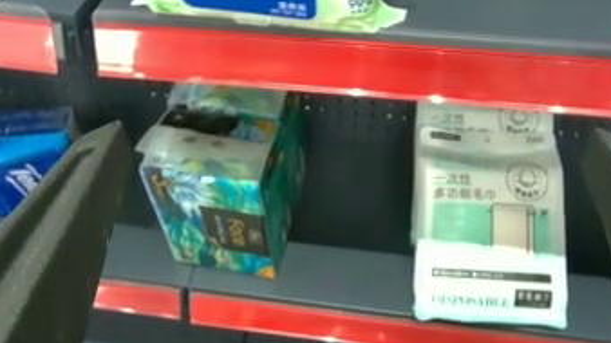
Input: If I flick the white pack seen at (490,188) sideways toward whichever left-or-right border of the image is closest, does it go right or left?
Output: Right.
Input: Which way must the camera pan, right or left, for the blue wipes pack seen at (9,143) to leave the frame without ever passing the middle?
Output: Right.
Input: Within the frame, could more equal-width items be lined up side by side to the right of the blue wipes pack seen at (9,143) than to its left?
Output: Yes.
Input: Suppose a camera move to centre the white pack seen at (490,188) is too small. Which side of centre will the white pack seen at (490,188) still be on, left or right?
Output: Right.
